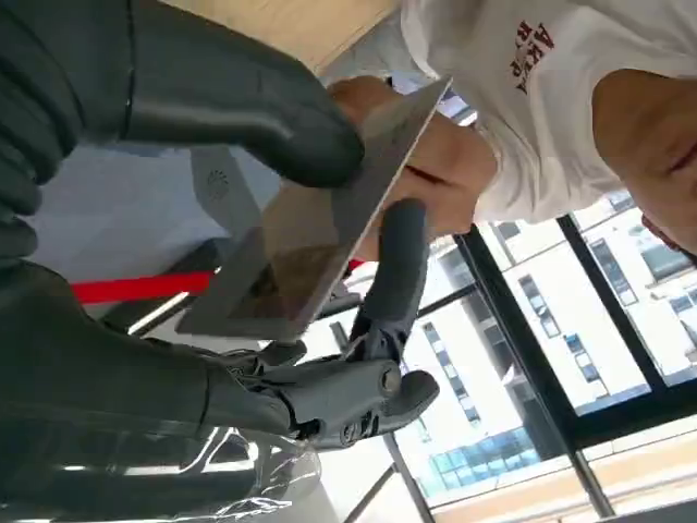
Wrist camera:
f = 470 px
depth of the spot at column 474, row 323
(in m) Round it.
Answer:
3.5
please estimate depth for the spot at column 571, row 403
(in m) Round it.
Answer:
3.1
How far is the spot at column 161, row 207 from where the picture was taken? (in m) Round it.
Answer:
2.7
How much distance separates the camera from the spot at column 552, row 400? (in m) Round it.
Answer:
3.1
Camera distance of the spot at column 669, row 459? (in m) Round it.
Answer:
2.9
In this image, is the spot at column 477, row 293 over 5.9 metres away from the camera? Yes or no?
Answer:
no
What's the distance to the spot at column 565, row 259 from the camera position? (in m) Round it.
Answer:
3.2
